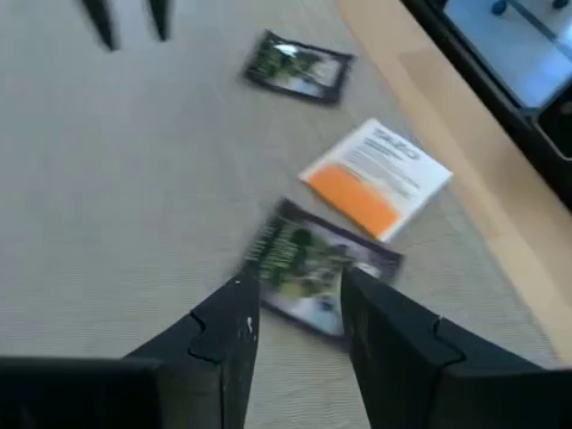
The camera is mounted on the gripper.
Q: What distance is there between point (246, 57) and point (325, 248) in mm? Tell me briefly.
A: About 177 mm apart.
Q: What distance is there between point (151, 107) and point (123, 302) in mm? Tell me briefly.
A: About 140 mm apart.
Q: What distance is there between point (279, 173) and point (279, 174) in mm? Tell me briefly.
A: About 1 mm apart.
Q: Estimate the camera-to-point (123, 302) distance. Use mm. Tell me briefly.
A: Point (123, 302) sits about 184 mm away.
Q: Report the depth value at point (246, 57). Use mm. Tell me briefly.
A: It's 304 mm away.
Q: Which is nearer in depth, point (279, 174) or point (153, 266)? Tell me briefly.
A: Point (153, 266) is the nearer one.
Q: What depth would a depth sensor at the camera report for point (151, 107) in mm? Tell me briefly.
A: Its depth is about 260 mm.
